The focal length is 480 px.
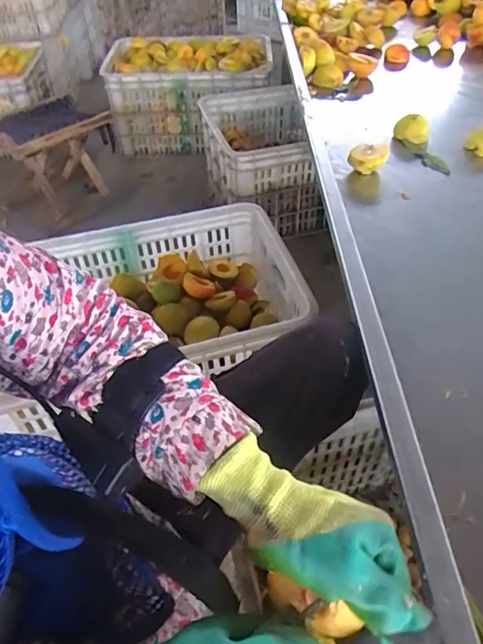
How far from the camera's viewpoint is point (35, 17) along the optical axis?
169.6 centimetres

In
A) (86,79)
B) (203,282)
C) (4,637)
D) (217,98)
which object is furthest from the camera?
(86,79)

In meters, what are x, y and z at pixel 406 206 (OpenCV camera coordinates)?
(0.247, -0.173, 0.719)

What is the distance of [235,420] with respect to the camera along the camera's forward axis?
1.031ft

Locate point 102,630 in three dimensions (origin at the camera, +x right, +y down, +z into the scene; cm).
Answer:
(-8.5, 18.8, 29.3)

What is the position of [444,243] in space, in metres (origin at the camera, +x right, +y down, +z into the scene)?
(0.273, -0.105, 0.645)

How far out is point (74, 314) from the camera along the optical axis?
33.0 cm

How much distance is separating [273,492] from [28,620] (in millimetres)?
156

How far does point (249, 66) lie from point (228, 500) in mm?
1574

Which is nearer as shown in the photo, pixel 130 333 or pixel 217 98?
pixel 130 333

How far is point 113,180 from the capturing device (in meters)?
1.47

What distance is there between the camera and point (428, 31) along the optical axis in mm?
1187

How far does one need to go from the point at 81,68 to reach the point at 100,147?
1005 millimetres

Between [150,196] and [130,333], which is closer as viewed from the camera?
[130,333]

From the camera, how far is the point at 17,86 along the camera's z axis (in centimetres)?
152.1

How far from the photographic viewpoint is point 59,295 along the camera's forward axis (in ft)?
1.06

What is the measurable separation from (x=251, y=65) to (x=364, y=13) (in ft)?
1.35

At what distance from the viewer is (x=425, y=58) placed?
1151 mm

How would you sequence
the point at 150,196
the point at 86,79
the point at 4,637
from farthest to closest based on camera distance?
the point at 86,79
the point at 150,196
the point at 4,637

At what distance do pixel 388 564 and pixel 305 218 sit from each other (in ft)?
3.17

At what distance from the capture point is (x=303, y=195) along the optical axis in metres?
1.14

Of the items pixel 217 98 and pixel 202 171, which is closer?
pixel 217 98

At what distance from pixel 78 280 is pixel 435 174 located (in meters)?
0.65
